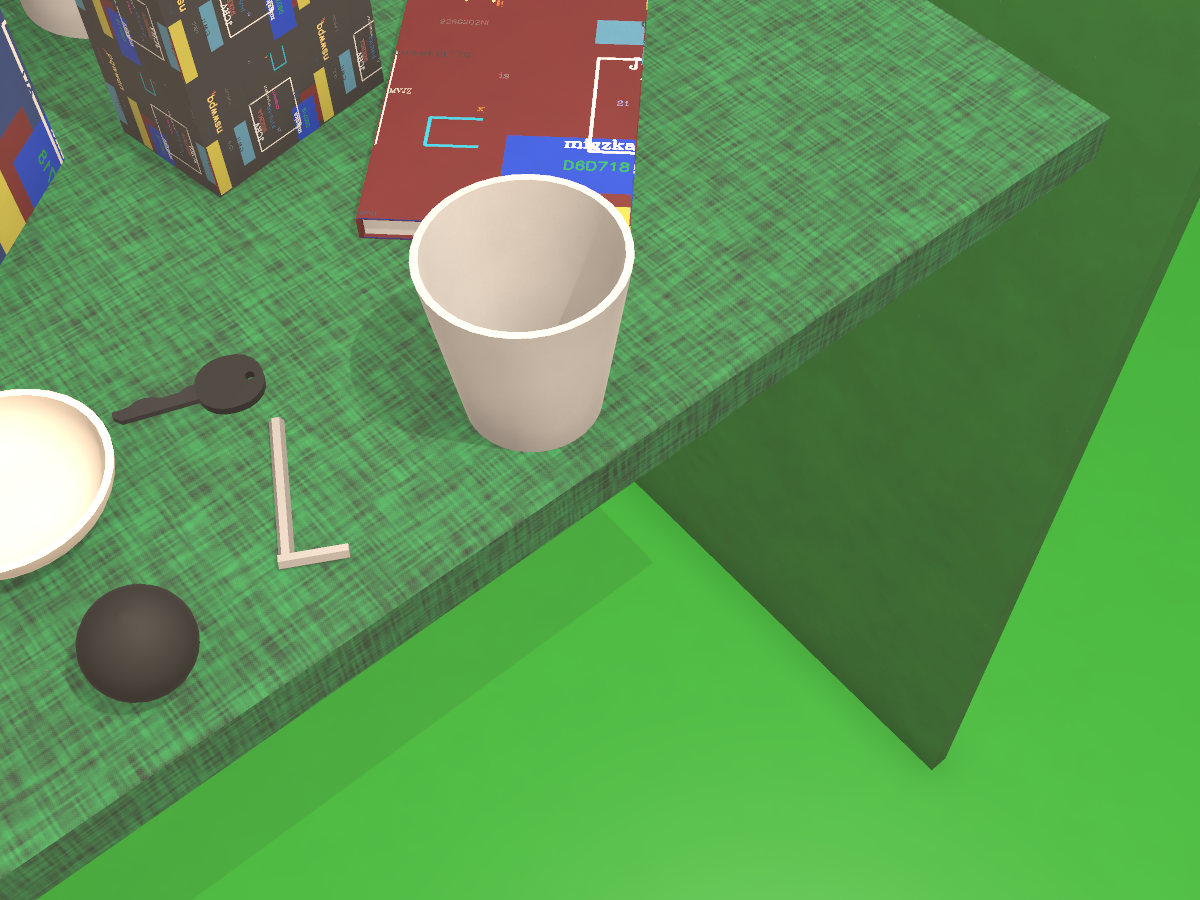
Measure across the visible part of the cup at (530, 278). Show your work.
True span ≈ 10.0 cm
Opposite edges: (490, 179), (590, 426)
Span in pixels = sqrt((590 - 490)^2 + (426 - 179)^2) = 266 px
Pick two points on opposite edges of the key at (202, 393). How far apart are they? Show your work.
True span ≈ 5.9 cm
Opposite edges: (117, 422), (263, 373)
Span in pixels = sqrt((263 - 117)^2 + (422 - 373)^2) = 154 px
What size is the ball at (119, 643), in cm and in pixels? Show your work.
True span ≈ 3.9 cm
Opposite edges: (75, 643), (199, 643)
Span in pixels = 199 - 75 = 124 px
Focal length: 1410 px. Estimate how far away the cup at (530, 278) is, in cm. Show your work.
Depth = focal length * true span / span in pixels = 1410 * 10.0 / 266 = 53.0 cm
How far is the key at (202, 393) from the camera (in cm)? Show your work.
Depth = focal length * true span / span in pixels = 1410 * 5.9 / 154 = 54.0 cm
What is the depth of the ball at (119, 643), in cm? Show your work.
Depth = focal length * true span / span in pixels = 1410 * 3.9 / 124 = 44.3 cm
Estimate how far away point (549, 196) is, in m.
0.520
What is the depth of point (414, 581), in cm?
51.2
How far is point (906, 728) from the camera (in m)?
1.397
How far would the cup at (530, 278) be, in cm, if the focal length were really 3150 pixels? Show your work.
Depth = focal length * true span / span in pixels = 3150 * 10.0 / 266 = 118.4 cm
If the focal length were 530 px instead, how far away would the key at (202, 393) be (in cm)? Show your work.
Depth = focal length * true span / span in pixels = 530 * 5.9 / 154 = 20.3 cm
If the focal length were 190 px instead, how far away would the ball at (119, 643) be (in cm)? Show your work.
Depth = focal length * true span / span in pixels = 190 * 3.9 / 124 = 6.0 cm
